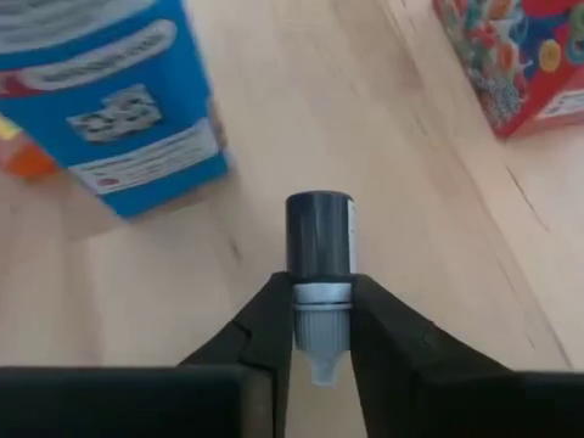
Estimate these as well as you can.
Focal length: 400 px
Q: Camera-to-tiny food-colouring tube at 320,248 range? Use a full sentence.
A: The camera sees the tiny food-colouring tube at 320,248 at a depth of 97 millimeters.
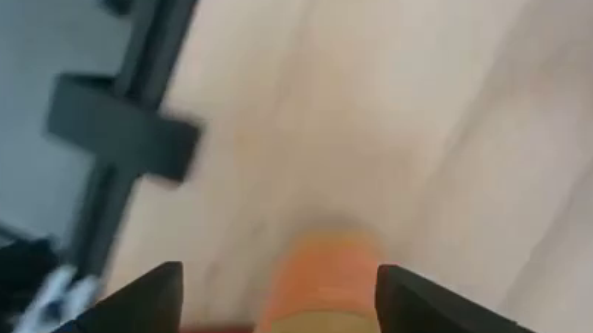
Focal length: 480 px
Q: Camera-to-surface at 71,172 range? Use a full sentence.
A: The camera sees the surface at 71,172 at a depth of 872 millimeters.
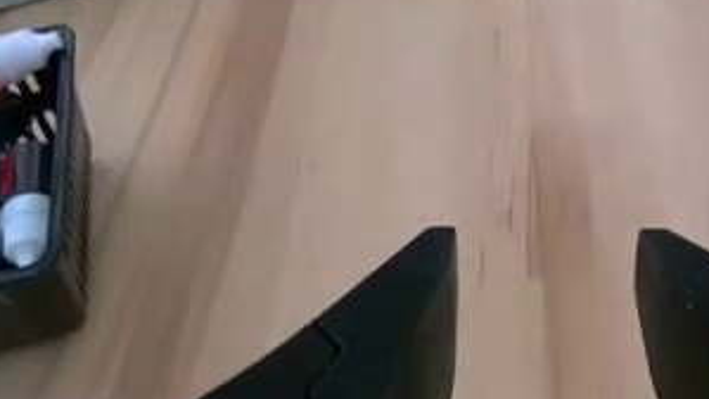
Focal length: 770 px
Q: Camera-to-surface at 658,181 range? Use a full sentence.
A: The camera sees the surface at 658,181 at a depth of 281 millimeters.
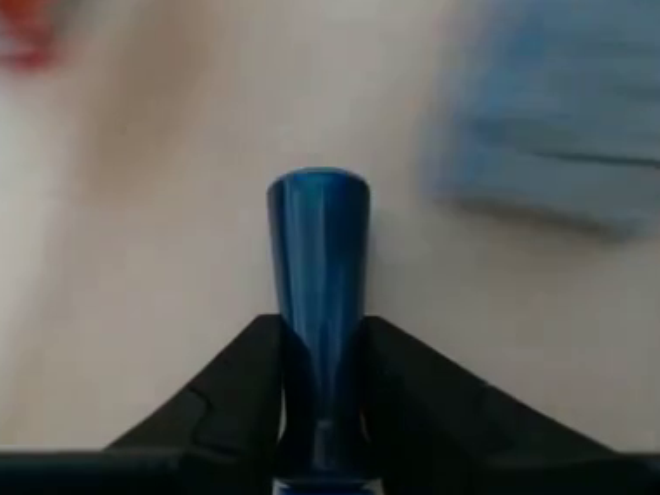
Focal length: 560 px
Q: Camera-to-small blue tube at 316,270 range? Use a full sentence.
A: The camera sees the small blue tube at 316,270 at a depth of 98 millimeters.
